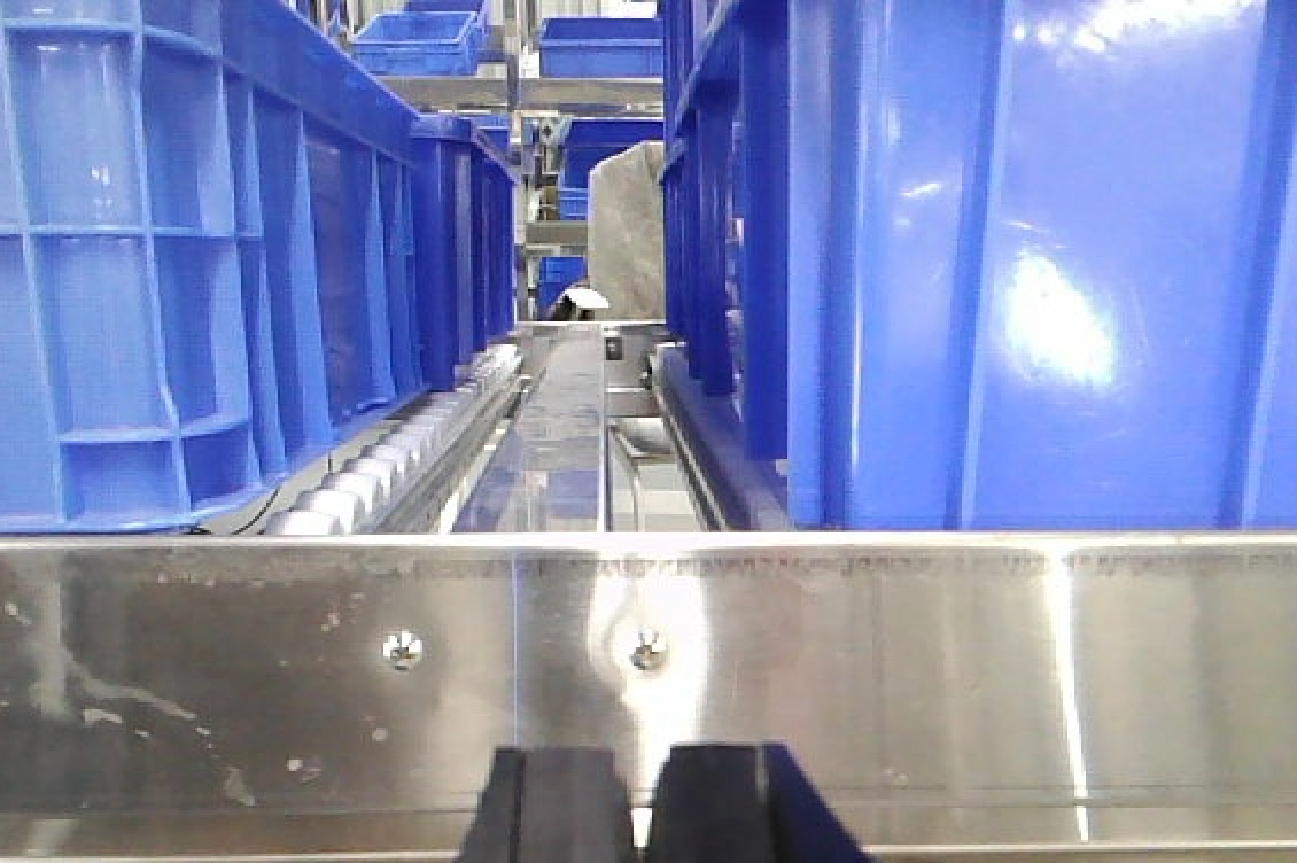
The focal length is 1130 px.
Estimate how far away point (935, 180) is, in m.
0.27
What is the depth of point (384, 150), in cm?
59.6
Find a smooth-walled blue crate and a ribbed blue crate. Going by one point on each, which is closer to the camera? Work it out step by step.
Smooth-walled blue crate: pixel (462, 173), depth: about 77.7 cm
Ribbed blue crate: pixel (157, 205), depth: about 30.0 cm
Depths: 30.0 < 77.7
Answer: ribbed blue crate
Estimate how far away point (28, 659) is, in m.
0.27
